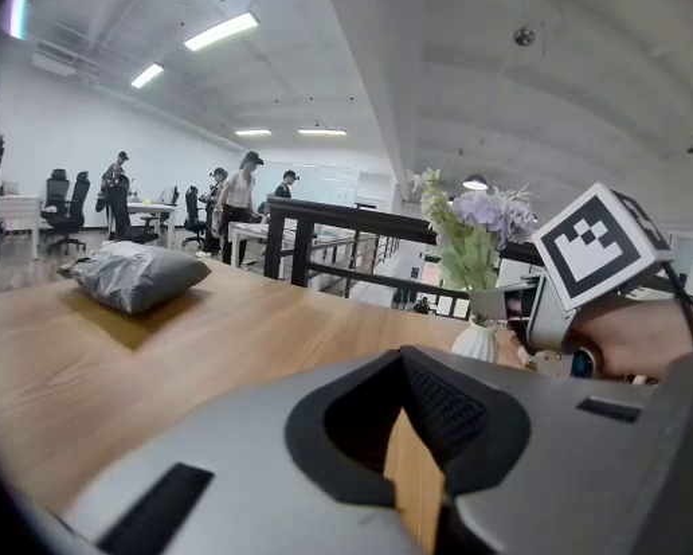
In this picture, how far from the camera is the vase located at (477, 340)? Answer in m. Round it. 0.2
For this image, determine the depth of the point at (222, 118). Answer in m. Round it. 4.1
Are the camera and the point at (247, 230) less than 3.7 m apart? Return a boolean. True
Is it the point at (506, 307) or the point at (501, 172) that's closer to the camera? point at (506, 307)
